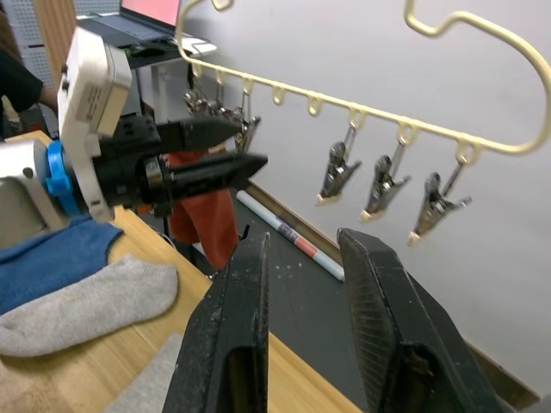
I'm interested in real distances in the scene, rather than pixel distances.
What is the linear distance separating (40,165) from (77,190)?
0.025 metres

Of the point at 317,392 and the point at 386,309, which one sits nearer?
the point at 386,309

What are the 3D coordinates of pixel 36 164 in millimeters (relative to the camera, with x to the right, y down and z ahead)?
(-145, -24, 200)

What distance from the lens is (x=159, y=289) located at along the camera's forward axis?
398 millimetres

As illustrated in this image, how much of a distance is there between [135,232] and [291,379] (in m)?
0.282

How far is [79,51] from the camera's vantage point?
0.567 feet

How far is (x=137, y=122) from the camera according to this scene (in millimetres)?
240

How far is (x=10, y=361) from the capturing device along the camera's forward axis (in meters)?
0.319

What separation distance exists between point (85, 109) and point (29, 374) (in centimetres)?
27.9

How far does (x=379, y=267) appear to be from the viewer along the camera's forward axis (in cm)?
7.5

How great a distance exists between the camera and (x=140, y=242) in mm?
455

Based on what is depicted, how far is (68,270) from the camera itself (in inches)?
15.76

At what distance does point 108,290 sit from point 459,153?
38.0cm

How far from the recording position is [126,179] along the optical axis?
224 mm

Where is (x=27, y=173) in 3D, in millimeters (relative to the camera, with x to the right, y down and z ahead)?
(-148, -18, 197)

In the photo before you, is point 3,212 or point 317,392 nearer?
point 3,212

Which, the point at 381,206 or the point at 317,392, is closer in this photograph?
the point at 381,206
